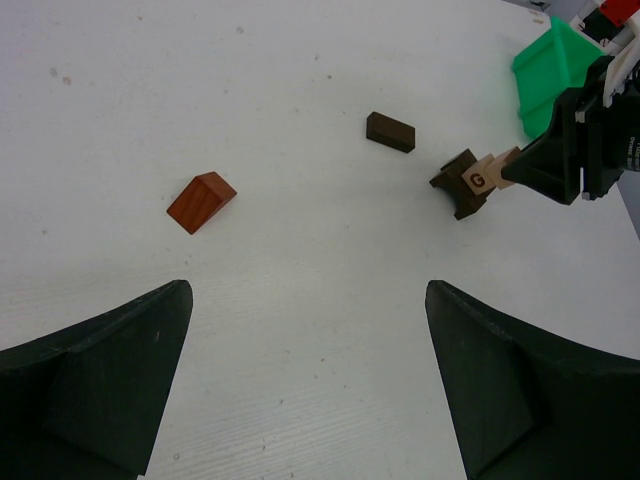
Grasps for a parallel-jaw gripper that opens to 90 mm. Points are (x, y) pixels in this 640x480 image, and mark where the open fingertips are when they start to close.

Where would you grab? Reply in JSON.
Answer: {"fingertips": [[384, 156], [393, 115]]}

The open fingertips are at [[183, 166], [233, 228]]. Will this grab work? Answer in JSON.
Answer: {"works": true}

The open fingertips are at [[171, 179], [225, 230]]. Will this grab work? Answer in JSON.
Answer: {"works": true}

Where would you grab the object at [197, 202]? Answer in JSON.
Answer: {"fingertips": [[182, 178], [228, 219]]}

